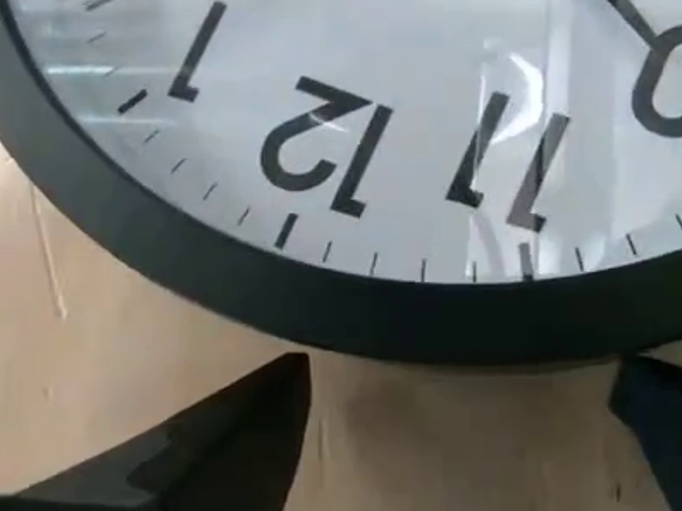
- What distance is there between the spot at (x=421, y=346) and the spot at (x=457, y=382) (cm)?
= 2.8
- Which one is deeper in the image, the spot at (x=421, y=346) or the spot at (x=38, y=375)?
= spot at (x=38, y=375)
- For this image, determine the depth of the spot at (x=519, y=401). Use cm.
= 9.7
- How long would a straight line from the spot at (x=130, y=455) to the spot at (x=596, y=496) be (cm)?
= 7.6
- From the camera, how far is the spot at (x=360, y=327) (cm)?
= 7.9
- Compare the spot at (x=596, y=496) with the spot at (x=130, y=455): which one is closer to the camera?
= spot at (x=130, y=455)
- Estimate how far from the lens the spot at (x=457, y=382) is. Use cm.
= 10.0
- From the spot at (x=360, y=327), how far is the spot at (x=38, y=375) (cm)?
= 7.8
